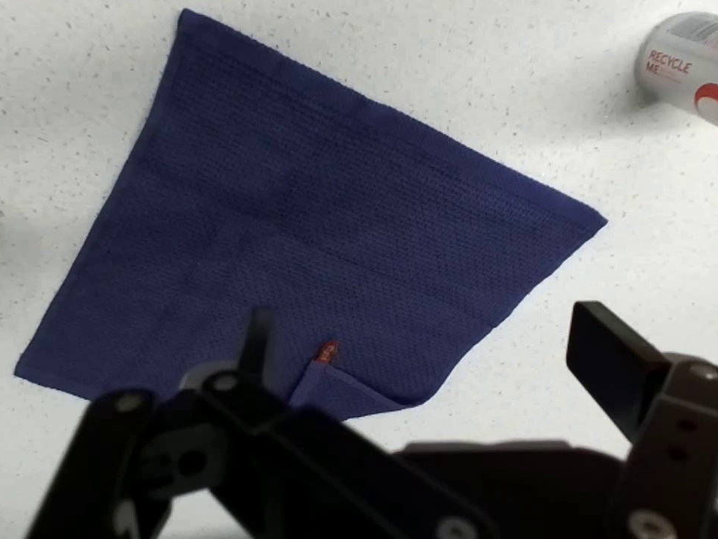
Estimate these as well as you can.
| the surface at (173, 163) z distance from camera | 360 mm |
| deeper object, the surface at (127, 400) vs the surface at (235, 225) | the surface at (235, 225) |
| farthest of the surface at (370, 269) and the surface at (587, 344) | the surface at (370, 269) |
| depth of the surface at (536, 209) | 422 mm |
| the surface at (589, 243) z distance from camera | 453 mm |
